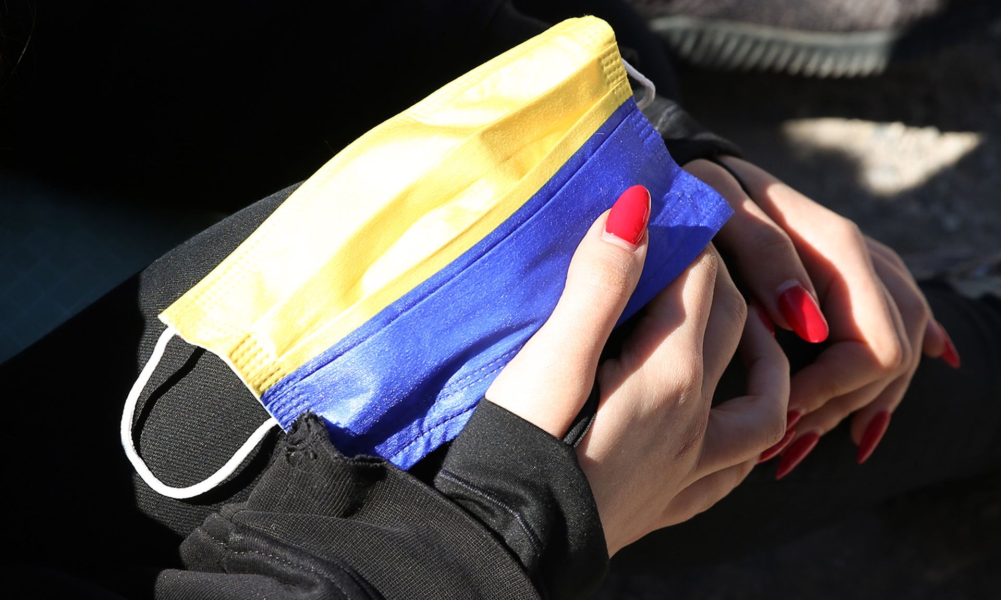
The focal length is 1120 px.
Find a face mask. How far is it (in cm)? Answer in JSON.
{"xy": [437, 252], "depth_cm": 37.8}
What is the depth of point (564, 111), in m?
0.410
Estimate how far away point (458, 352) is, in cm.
38.1
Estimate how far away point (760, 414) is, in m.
0.453
